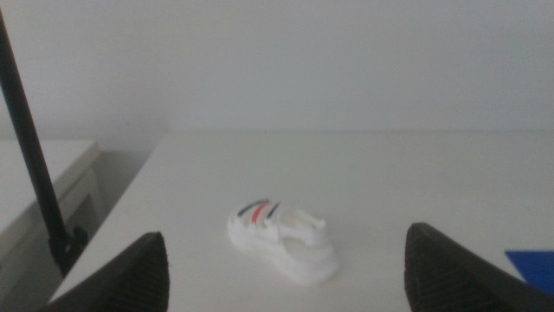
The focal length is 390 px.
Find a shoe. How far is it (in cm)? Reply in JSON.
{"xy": [283, 241], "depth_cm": 36.1}
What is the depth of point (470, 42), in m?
0.59
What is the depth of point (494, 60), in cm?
59.8
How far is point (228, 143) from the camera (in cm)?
62.7
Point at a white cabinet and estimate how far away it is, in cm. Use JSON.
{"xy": [16, 189], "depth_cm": 50.8}
